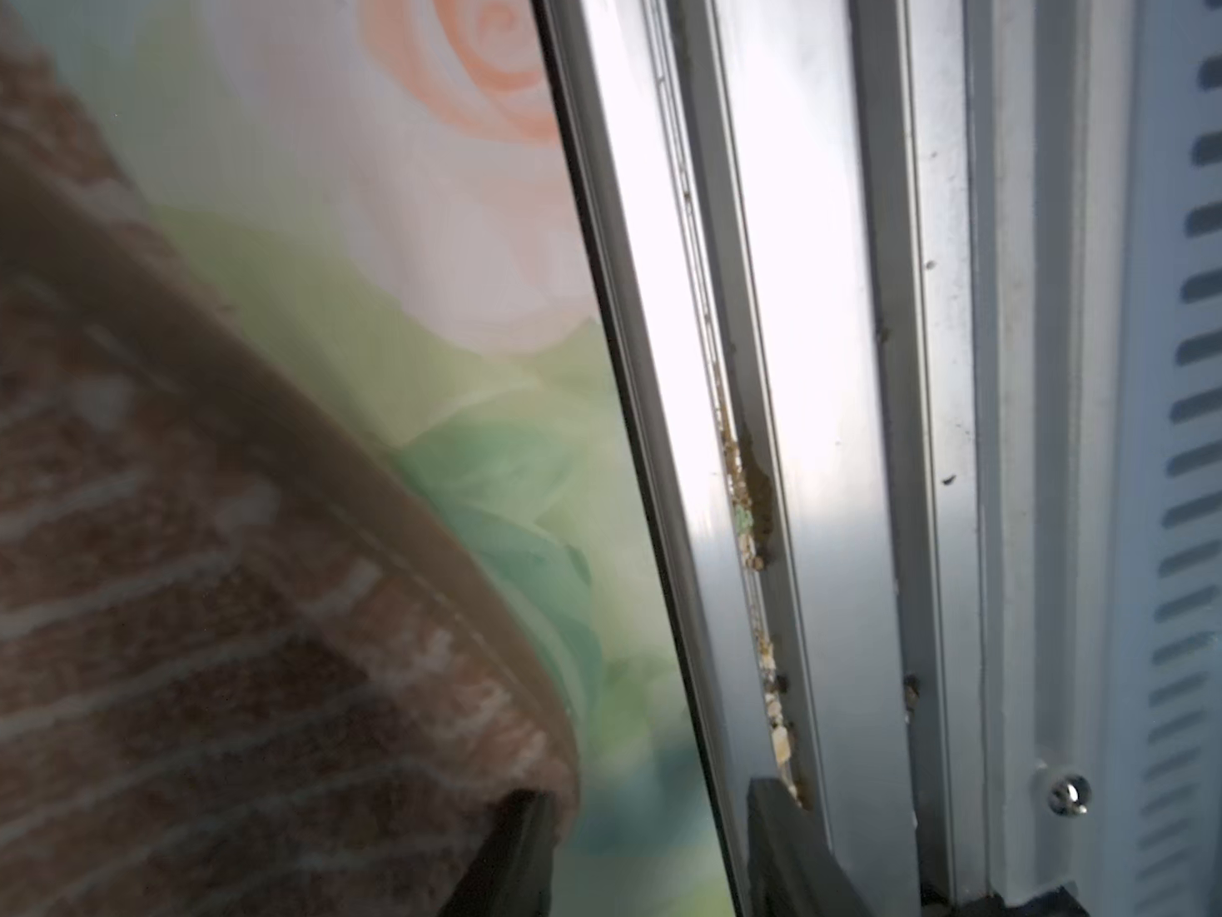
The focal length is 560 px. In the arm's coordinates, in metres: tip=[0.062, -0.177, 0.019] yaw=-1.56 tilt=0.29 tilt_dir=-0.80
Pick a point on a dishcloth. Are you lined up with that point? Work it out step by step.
Dishcloth: at (129, 586)
Going straight down, the gripper lands at: (646, 732)
Offset right in the picture: about -0.071 m
Offset up in the picture: about 0.040 m
Picture right, in the arm's axes = (cos(yaw), sin(yaw)) = (cos(-1.56), sin(-1.56)) = (0.011, -1.000)
Picture up, in the arm's axes = (-sin(yaw), cos(yaw)) = (1.000, 0.011)
Move = offset right * picture right + offset up * picture up = -0.071 * (0.011, -1.000) + 0.040 * (1.000, 0.011) = (0.039, 0.071) m
Goal = tip + move = (0.062, -0.177) + (0.039, 0.071) = (0.101, -0.106) m
Distance to move = sqrt(0.039^2 + 0.071^2) = 0.081 m
Lined up (within 0.02 m)? 0.081 >= 0.02, so no
